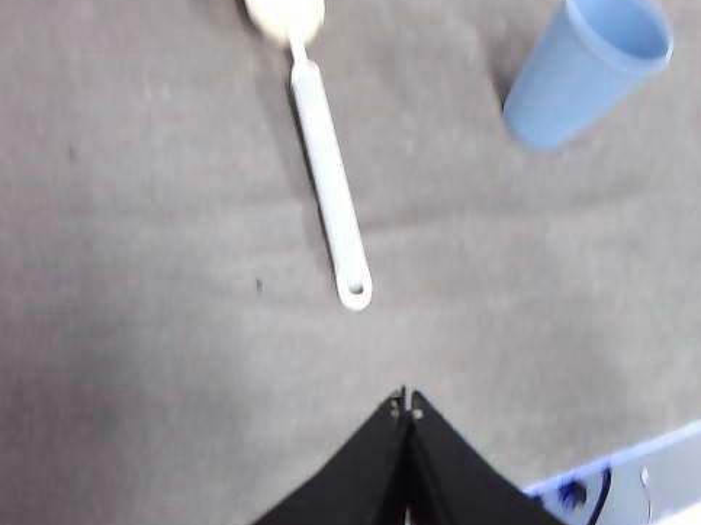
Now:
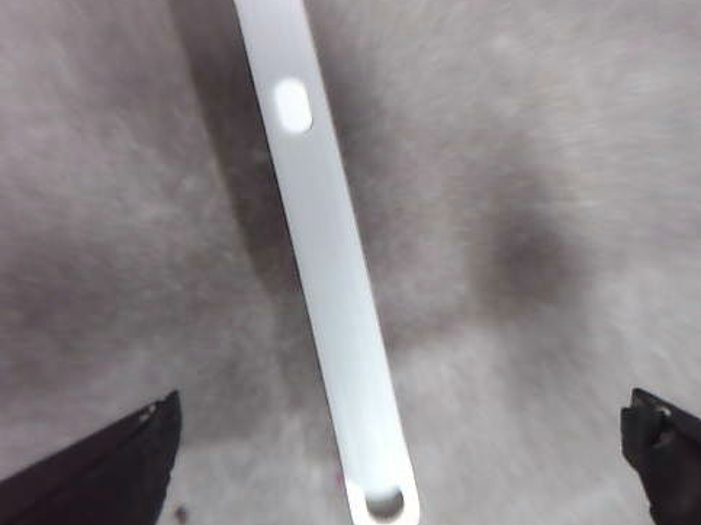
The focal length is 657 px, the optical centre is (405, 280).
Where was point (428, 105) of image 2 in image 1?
[372, 138]
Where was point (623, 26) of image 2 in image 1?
[460, 121]
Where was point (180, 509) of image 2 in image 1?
[260, 279]
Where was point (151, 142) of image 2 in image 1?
[247, 134]
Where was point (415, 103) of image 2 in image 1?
[366, 136]
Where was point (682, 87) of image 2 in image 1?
[488, 149]
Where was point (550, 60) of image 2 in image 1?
[427, 129]
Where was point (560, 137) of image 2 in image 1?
[433, 159]
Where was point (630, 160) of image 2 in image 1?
[465, 173]
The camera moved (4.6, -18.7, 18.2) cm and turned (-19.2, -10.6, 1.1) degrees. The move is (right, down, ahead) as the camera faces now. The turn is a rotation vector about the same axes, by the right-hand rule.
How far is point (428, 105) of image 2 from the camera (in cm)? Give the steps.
In image 1: (372, 138)
Lens distortion: small
With the camera's turn undone = (372, 138) rotated by (19.2, 10.6, -1.1) degrees = (494, -124)
Shift in y = -124 - 105 = -229 px
Pixels from centre = -124 - 280 = -404 px
Depth = (focal length * move down - pixels from centre * move ahead) / shift = (657 * (-18.7) - (-404) * 18.2) / (-229) = (-12285.9 - (-7352.8)) / (-229) = -4933.1 / (-229) = 21.5 cm
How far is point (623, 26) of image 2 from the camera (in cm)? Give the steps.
In image 1: (460, 121)
Lens distortion: small
With the camera's turn undone = (460, 121) rotated by (19.2, 10.6, -1.1) degrees = (600, -158)
Shift in y = -158 - 26 = -184 px
Pixels from centre = -158 - 280 = -438 px
Depth = (focal length * move down - pixels from centre * move ahead) / shift = (657 * (-18.7) - (-438) * 18.2) / (-184) = (-12285.9 - (-7971.6)) / (-184) = -4314.3 / (-184) = 23.4 cm
